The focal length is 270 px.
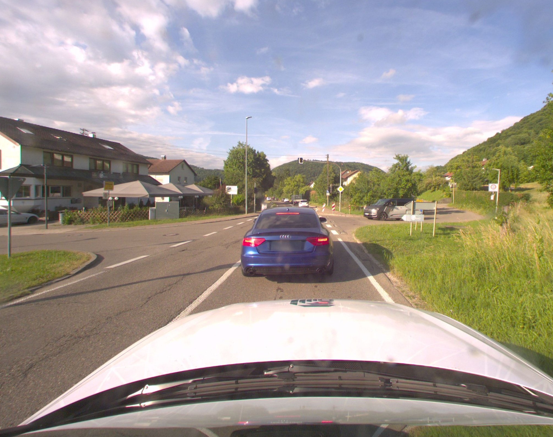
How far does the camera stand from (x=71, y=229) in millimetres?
20999

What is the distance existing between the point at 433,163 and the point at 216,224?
74.6 metres

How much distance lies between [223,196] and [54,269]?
22911mm

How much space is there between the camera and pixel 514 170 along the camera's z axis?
34829 mm

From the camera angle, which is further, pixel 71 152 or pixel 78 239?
pixel 71 152

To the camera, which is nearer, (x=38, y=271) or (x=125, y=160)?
(x=38, y=271)

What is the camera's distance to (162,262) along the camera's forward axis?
7422 mm

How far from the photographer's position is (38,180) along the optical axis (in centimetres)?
2771

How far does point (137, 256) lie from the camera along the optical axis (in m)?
8.78

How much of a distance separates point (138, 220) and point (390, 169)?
24613 mm

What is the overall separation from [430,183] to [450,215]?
141 ft

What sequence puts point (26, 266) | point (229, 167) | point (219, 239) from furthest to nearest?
point (229, 167), point (219, 239), point (26, 266)

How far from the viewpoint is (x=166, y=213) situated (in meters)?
24.6

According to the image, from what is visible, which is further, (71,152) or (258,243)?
(71,152)

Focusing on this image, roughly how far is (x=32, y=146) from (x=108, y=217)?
1177cm

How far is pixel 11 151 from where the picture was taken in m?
27.3

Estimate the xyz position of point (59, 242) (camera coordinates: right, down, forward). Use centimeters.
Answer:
(-998, 105, 1389)

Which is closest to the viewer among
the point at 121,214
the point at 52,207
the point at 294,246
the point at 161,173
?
the point at 294,246

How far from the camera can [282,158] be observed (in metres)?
48.0

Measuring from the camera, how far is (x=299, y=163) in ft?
100

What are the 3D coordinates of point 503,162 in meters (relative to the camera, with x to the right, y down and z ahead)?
(33.98, -8.13, 35.25)

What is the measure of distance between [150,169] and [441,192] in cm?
6091

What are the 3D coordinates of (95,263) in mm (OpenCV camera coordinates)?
(-4819, 1166, 7990)
